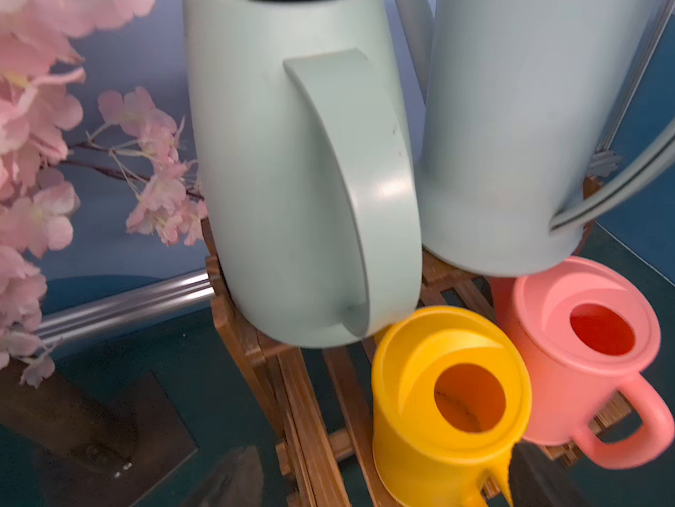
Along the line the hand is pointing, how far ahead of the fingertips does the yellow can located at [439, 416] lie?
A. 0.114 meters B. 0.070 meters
B
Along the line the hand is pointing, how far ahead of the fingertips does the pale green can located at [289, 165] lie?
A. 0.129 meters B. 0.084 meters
B
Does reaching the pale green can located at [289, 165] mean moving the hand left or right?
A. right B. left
B
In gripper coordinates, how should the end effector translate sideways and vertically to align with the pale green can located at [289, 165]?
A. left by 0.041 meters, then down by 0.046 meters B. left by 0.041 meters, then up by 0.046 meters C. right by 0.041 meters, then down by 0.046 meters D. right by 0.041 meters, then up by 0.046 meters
B
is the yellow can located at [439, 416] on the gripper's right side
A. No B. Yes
B
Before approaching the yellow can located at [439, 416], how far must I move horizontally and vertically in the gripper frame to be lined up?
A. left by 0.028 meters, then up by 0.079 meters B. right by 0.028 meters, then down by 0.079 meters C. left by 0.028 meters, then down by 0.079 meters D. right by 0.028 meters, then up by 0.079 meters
B
